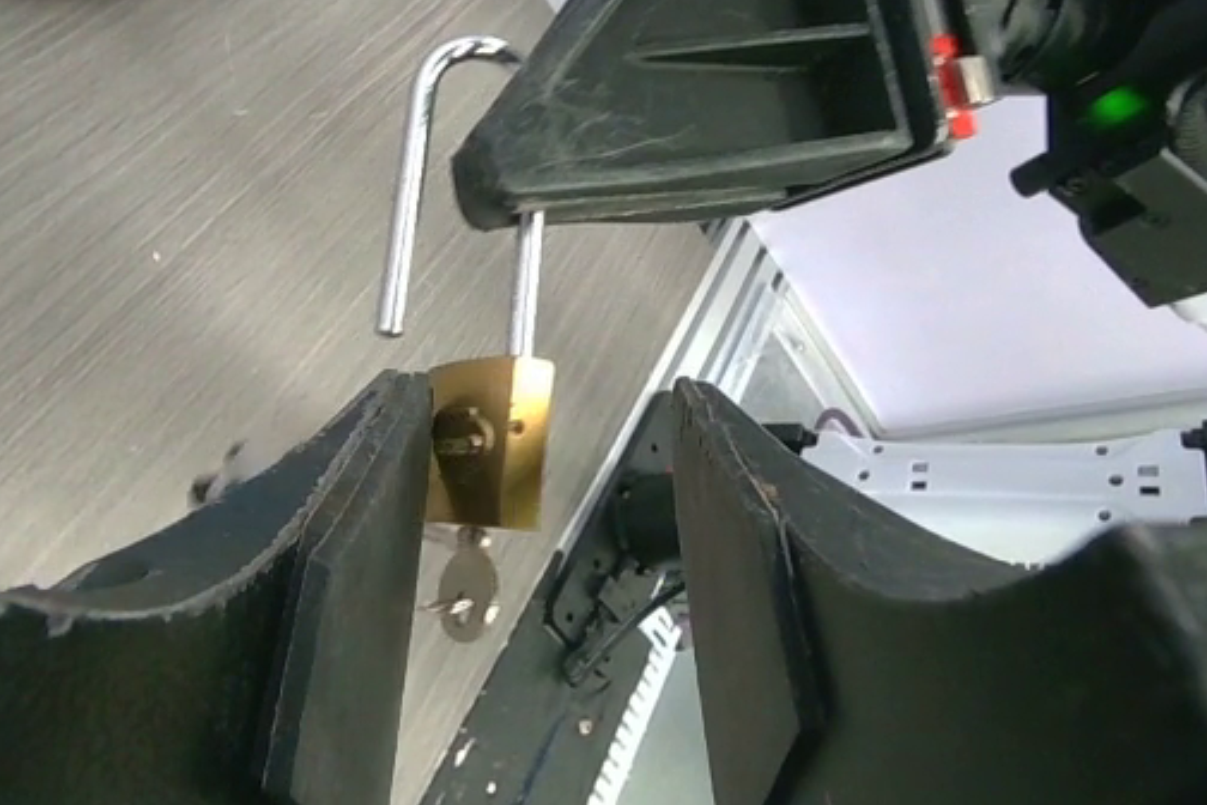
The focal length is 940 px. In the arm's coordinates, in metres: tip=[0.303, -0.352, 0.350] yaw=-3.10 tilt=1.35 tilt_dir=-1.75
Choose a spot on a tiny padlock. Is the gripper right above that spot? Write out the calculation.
Tiny padlock: at (487, 442)
Where the gripper would land: (551, 393)
Offset right in the picture ≈ -0.009 m
Offset up in the picture ≈ -0.009 m
Picture right, in the arm's axes = (cos(yaw), sin(yaw)) = (cos(-3.10), sin(-3.10)) = (-0.999, -0.042)
Picture up, in the arm's axes = (-sin(yaw), cos(yaw)) = (0.042, -0.999)
Move = offset right · picture right + offset up · picture up = -0.009 · (-0.999, -0.042) + (-0.009) · (0.042, -0.999) = (0.009, 0.009) m
Target = tip + move = (0.303, -0.352) + (0.009, 0.009) = (0.312, -0.343) m
Length of the move = √(0.009² + 0.009²) = 0.013 m
Lined up (within 0.02 m)? 0.013 < 0.02, so yes
